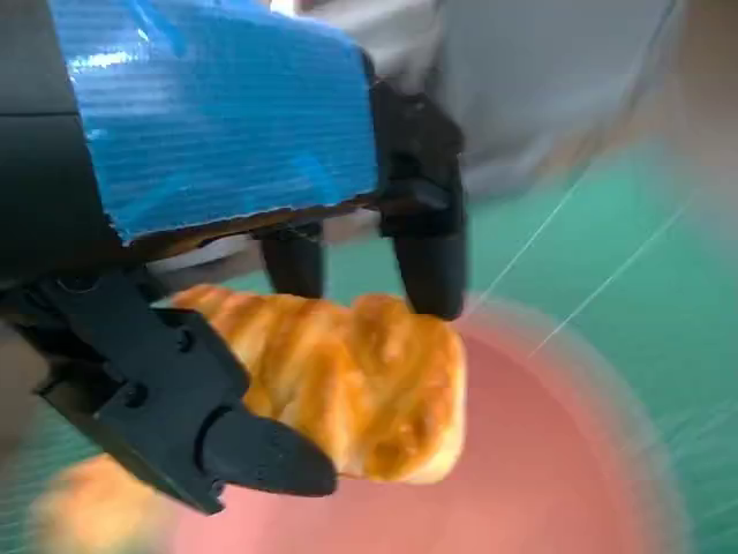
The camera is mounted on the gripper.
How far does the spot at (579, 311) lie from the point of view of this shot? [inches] 13.4
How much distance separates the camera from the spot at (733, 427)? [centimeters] 25.5
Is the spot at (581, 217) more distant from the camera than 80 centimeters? no
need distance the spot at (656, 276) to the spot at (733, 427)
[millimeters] 125
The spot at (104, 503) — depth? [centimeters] 27.1
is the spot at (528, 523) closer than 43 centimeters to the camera yes
